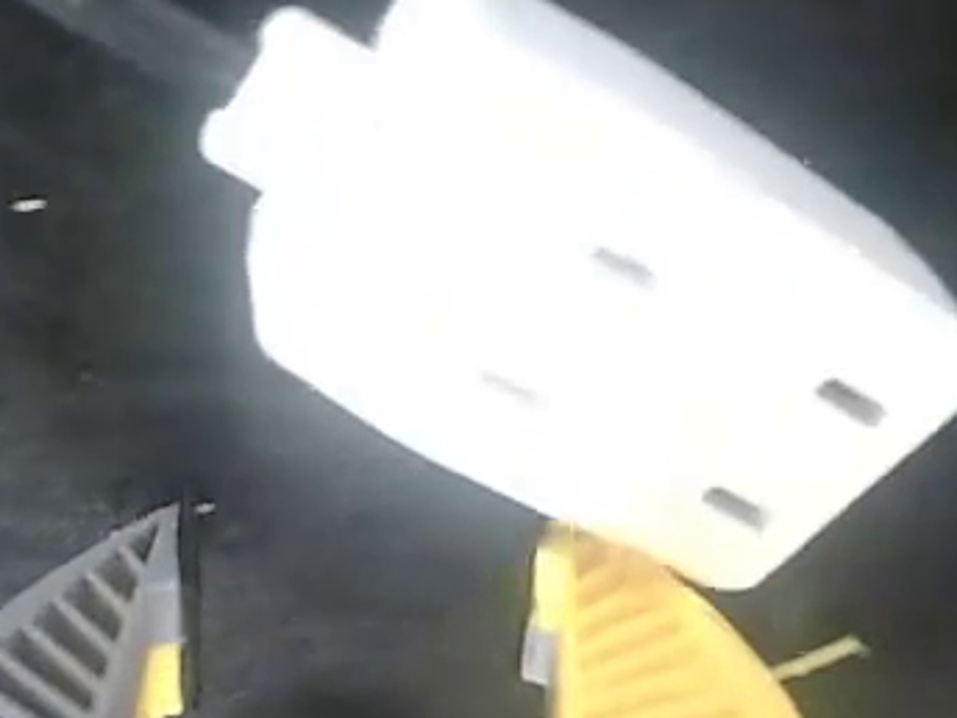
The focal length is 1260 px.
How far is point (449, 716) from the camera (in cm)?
14.6
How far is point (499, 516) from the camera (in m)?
0.13
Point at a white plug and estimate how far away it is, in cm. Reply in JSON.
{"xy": [529, 254], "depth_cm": 9.6}
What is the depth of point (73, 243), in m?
0.11
